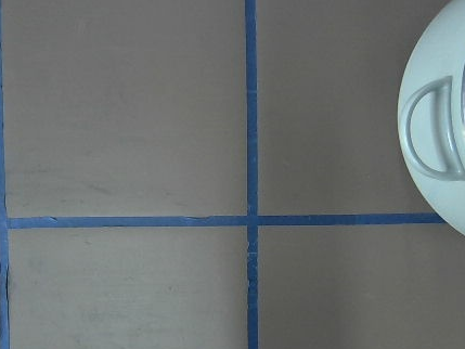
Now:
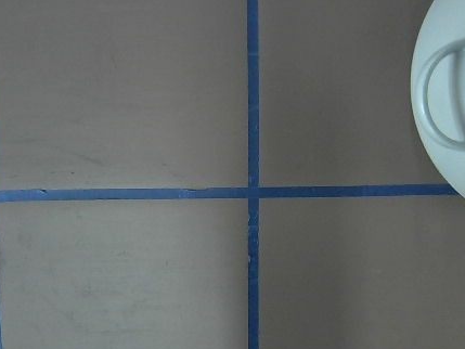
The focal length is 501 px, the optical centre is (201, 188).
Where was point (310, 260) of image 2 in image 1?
[307, 285]
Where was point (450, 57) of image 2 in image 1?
[430, 95]
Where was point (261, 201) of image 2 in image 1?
[260, 228]
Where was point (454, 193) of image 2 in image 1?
[442, 221]
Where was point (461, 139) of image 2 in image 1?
[442, 169]
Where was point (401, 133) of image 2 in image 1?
[391, 165]
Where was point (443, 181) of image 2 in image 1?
[431, 209]
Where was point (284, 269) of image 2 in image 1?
[282, 293]
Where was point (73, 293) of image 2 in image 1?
[80, 316]
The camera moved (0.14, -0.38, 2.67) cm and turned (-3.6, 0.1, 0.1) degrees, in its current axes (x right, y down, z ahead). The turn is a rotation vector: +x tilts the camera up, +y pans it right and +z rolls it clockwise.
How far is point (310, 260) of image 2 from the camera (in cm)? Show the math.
Match in image 1: (307, 285)
Lens distortion: small
Corrected for the turn = (307, 285) rotated by (3.6, -0.1, -0.1) degrees = (305, 252)
Disparity in y = 252 - 260 = -8 px, too small to triangulate
Depth: about 44.7 cm
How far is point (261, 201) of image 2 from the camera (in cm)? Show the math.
Match in image 1: (260, 228)
Lens distortion: small
Corrected for the turn = (260, 228) rotated by (3.6, -0.1, -0.1) degrees = (259, 196)
Disparity in y = 196 - 201 = -5 px, too small to triangulate
Depth: about 44.3 cm
